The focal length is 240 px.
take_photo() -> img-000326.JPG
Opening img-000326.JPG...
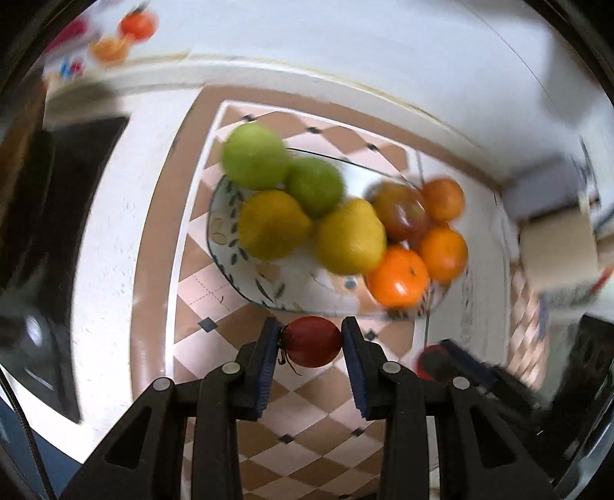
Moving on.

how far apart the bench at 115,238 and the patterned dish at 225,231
13.0 cm
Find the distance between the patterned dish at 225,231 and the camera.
20.1 cm
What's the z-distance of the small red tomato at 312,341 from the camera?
10.9 cm
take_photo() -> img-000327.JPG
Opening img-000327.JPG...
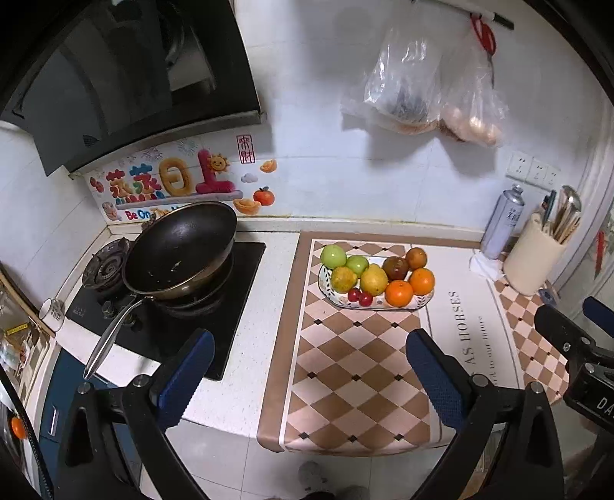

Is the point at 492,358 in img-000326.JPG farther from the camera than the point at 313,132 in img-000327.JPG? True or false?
false
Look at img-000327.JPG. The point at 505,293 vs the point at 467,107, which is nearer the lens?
the point at 467,107
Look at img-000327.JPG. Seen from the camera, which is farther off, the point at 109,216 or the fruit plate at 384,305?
the point at 109,216
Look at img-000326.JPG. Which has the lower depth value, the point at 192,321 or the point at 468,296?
the point at 192,321
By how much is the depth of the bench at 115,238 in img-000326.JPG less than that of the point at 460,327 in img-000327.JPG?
25.9 cm
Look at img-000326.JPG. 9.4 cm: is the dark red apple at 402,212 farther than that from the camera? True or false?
true
